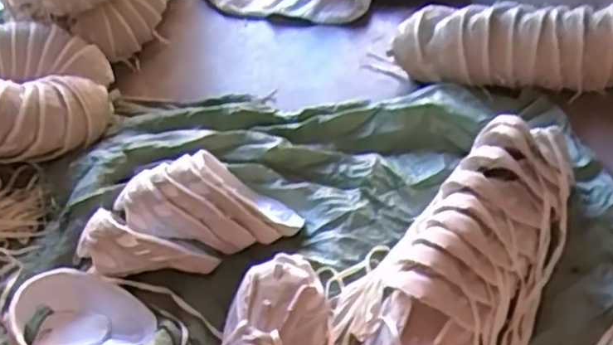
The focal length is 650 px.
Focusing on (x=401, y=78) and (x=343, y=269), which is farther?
(x=401, y=78)

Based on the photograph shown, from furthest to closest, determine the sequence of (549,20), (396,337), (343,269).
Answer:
1. (549,20)
2. (343,269)
3. (396,337)

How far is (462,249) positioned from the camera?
858 mm

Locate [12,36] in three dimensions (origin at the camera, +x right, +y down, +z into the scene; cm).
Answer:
(-57.1, -26.5, 124.4)

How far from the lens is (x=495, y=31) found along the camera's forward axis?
1.237m

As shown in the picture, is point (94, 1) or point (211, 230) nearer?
point (211, 230)

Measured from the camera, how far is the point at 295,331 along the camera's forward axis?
901 mm

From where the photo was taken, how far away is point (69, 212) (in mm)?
1080

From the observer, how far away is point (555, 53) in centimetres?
123.3

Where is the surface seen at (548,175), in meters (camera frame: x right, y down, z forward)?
(0.358, 0.005, 0.984)

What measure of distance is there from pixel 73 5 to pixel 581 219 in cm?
101.6

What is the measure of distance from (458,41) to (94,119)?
2.313 ft

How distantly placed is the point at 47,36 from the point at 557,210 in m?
0.966

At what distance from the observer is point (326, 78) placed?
1349 millimetres

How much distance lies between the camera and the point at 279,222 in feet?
3.553

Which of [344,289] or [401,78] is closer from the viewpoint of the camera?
[344,289]

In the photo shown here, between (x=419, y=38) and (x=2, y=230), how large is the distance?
838 millimetres

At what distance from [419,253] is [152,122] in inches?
24.48

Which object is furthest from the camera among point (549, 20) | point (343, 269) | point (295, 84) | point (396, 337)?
point (295, 84)

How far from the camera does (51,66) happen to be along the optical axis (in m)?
1.300

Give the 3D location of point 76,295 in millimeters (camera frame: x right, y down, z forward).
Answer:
(-354, 190, 986)

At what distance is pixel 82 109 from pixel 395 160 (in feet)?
1.902

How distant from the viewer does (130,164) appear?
1123mm
